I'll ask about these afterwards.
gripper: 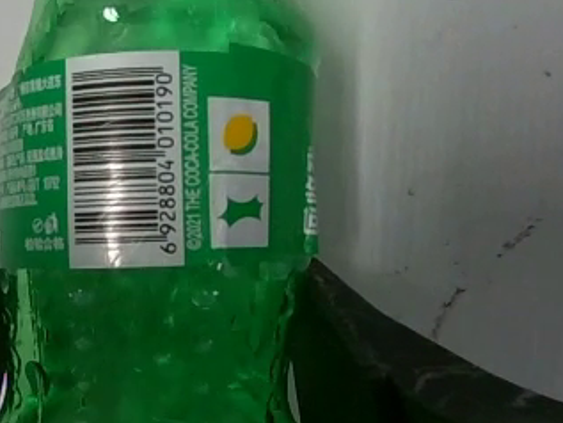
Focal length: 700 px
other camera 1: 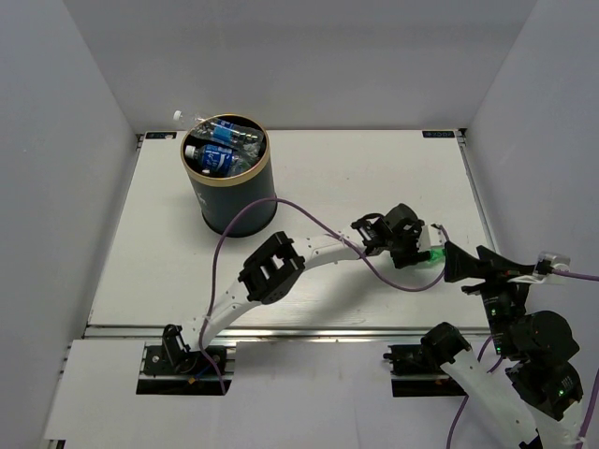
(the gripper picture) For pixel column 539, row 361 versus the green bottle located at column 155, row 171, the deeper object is pixel column 539, row 361.
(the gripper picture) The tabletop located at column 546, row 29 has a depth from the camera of 158 millimetres.
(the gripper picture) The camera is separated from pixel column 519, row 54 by 158 millimetres.
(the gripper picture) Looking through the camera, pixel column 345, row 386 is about 99 millimetres away.
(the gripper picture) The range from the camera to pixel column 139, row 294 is 101 millimetres.
